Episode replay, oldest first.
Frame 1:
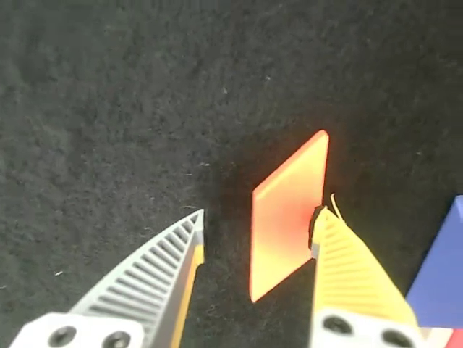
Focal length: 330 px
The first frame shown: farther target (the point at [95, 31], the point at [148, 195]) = The point at [148, 195]
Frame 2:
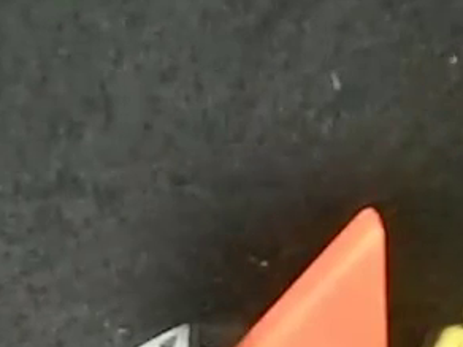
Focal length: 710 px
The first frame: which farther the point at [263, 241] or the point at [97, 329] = The point at [263, 241]
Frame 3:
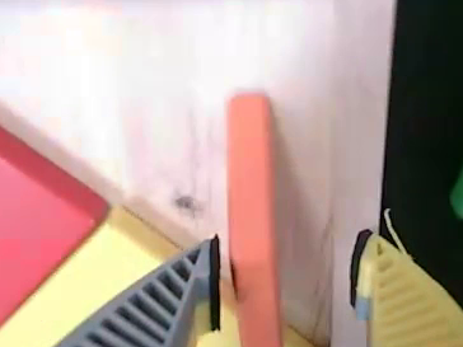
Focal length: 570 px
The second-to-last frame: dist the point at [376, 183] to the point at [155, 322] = 4 cm
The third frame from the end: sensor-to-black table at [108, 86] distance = 11 cm
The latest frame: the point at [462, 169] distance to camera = 14 cm
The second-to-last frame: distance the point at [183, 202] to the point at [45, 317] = 3 cm
